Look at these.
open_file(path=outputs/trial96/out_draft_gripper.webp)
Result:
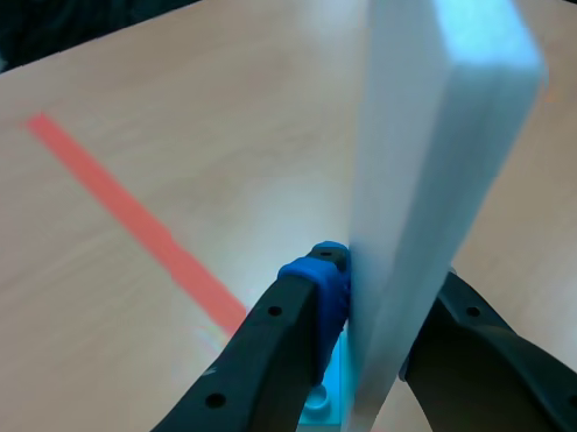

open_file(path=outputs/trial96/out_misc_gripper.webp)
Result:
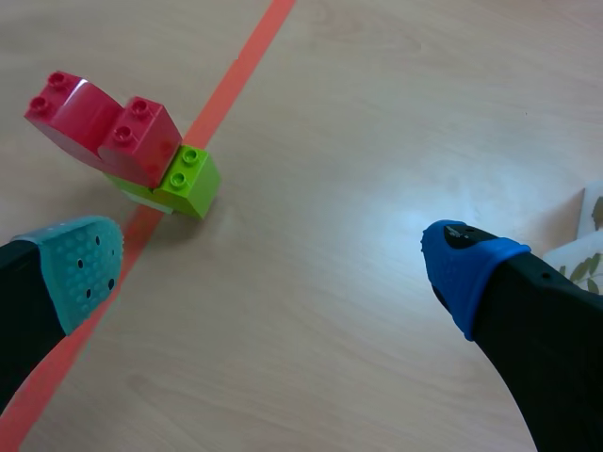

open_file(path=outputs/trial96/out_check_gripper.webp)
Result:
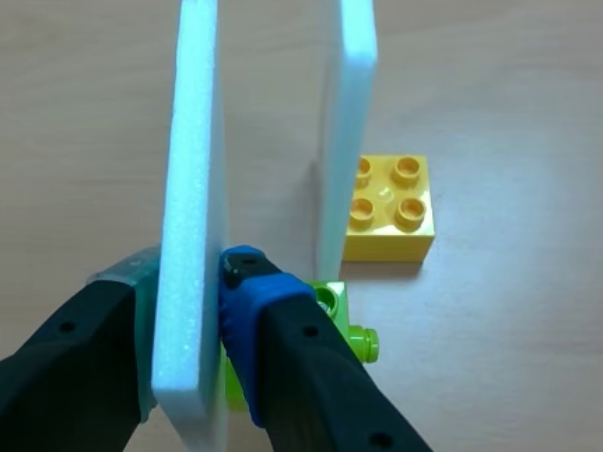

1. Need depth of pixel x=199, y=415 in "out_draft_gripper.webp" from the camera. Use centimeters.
about 6.1cm
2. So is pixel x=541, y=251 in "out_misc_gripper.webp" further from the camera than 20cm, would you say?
yep
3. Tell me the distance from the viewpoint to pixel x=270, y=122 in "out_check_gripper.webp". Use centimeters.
about 23.6cm
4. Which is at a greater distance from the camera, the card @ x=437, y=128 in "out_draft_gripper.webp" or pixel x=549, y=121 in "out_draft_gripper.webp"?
pixel x=549, y=121 in "out_draft_gripper.webp"
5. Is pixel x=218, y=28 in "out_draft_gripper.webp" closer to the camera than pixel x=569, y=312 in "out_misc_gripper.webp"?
nope
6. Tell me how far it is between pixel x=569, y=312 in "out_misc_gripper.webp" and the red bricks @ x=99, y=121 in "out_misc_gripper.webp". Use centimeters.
about 21.7cm
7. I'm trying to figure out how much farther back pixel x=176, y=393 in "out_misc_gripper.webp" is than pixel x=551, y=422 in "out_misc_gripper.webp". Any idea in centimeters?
about 16.8cm
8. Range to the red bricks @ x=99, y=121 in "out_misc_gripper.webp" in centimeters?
about 19.5cm
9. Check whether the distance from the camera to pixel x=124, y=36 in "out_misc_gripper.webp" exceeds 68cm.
nope
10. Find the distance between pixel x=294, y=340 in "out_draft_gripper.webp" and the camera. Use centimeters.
about 8.3cm
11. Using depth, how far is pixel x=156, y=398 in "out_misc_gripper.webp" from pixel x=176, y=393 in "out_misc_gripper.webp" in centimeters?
about 1.2cm
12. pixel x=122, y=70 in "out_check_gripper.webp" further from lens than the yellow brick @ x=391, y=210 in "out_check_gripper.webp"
yep
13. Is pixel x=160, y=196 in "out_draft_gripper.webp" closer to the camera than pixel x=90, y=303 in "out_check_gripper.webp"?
nope
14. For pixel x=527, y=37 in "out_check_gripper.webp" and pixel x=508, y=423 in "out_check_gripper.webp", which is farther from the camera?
pixel x=527, y=37 in "out_check_gripper.webp"
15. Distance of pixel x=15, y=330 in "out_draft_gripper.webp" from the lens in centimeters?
about 28.1cm
